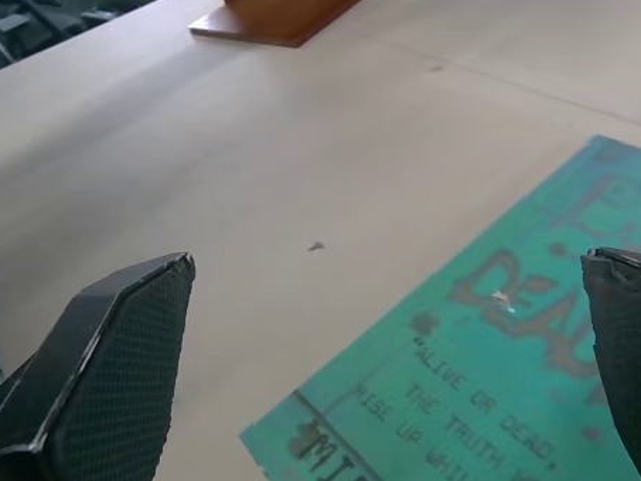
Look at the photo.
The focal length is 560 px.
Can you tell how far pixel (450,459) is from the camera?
18.9 centimeters
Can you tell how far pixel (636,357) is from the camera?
8.2 centimeters
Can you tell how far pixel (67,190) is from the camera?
42.8 centimeters
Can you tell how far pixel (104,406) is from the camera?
6.7 centimeters
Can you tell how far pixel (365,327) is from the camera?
26.9 centimeters
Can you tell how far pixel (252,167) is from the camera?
38.1 centimeters
